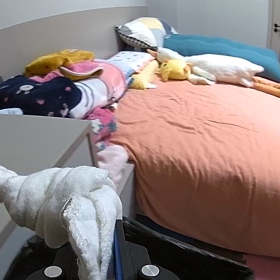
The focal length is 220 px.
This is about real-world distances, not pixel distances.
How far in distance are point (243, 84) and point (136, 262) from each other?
4.986 ft

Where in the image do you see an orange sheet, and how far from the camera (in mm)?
[247,154], 804 mm

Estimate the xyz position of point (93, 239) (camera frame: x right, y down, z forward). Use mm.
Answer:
(-18, 40, 83)

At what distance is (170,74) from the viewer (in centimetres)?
137.6

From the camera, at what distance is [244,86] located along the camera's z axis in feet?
4.44

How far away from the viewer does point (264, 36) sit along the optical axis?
2.26 m

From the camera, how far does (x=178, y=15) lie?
2435mm

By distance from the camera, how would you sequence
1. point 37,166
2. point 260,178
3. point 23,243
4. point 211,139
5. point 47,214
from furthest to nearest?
point 211,139, point 260,178, point 37,166, point 23,243, point 47,214

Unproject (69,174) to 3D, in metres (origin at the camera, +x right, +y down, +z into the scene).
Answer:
(-0.039, 0.018, 0.117)

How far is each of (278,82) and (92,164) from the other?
65.96 inches

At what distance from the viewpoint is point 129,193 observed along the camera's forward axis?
2.630 feet

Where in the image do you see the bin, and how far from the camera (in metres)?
(193,252), 0.266 metres

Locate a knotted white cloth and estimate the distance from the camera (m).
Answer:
(48,197), 0.108 m

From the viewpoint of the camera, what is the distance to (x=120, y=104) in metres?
1.12

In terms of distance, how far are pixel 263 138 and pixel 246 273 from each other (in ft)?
2.59

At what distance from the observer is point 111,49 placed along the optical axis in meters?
1.61

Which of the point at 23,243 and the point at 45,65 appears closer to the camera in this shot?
the point at 23,243

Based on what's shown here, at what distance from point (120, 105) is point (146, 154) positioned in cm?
38.4

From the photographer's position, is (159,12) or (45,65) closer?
(45,65)

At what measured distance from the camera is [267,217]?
28.51 inches
